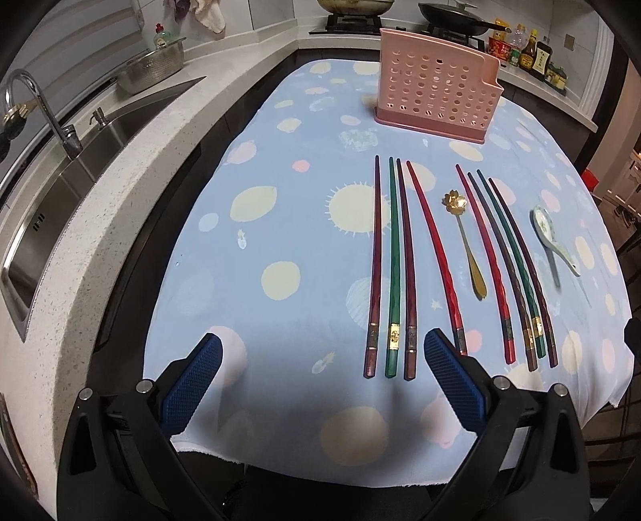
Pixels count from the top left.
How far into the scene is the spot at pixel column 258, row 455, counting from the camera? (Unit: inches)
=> Roughly 5.1 in.
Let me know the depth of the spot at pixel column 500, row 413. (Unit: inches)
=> Roughly 1.9 in from the viewpoint.
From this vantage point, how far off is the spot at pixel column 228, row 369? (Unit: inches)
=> 6.4 in.
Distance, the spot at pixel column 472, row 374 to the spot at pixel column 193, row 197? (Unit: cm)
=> Looks like 33.6 cm.
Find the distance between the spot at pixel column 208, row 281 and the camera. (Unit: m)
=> 0.202 m from the camera.
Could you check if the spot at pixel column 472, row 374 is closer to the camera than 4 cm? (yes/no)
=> No.
